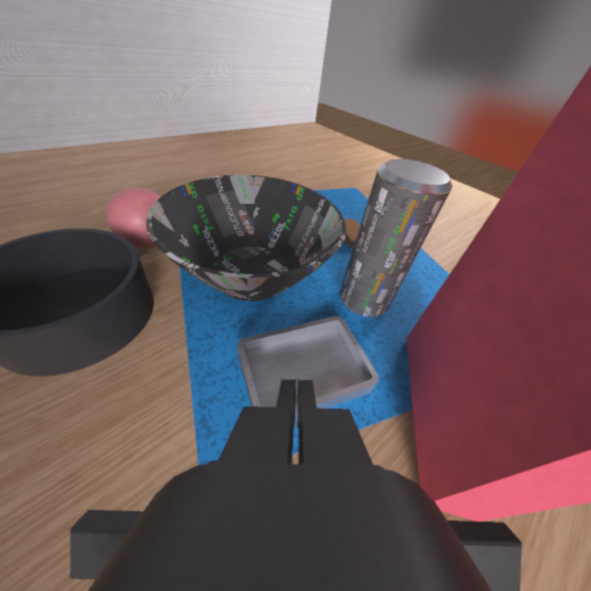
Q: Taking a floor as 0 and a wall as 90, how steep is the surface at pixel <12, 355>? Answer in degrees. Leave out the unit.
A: 90
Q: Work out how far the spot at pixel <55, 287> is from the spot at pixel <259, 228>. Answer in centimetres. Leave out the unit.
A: 21
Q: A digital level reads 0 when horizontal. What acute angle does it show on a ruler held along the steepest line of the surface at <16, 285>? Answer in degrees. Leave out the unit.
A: 90
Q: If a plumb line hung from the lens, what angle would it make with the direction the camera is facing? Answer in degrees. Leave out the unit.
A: 45
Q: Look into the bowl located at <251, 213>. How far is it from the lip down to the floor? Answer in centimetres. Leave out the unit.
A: 7
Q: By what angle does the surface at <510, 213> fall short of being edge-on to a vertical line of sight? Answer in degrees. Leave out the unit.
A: 0
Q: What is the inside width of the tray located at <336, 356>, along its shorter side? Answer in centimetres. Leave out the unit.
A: 6
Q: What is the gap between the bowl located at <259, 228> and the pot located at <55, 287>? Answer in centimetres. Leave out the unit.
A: 2
